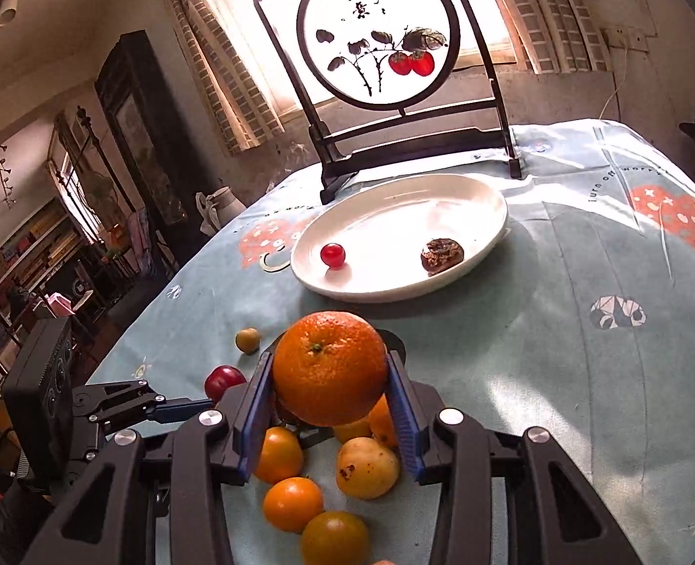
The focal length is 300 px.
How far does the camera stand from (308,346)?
0.103m

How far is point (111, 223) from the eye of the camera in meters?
2.312

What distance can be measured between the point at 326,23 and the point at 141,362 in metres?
0.640

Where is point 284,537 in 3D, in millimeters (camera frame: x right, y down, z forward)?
(-37, 162, 138)

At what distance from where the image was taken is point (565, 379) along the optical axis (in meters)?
0.151

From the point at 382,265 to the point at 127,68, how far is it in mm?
1808

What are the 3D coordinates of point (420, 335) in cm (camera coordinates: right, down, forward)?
(5.9, 4.2, 23.7)

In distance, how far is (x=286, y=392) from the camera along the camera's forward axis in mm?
100

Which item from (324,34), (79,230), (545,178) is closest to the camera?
(545,178)

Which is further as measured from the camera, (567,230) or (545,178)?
(545,178)

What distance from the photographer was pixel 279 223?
1.728 feet

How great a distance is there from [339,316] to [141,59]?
1.888 meters

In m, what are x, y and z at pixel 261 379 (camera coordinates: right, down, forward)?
(-0.029, 0.033, 0.097)

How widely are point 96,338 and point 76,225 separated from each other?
1.738 meters

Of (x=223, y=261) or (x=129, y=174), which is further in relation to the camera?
(x=129, y=174)

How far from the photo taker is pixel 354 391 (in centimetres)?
9.7

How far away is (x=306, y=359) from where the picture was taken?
10.0cm

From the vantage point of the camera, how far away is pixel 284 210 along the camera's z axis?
23.21 inches

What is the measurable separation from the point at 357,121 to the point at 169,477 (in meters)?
1.252

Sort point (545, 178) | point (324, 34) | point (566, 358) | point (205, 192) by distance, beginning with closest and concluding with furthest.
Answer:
point (566, 358) → point (545, 178) → point (324, 34) → point (205, 192)

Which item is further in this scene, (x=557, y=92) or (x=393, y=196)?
(x=557, y=92)

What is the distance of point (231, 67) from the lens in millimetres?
976

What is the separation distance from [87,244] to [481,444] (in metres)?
4.661
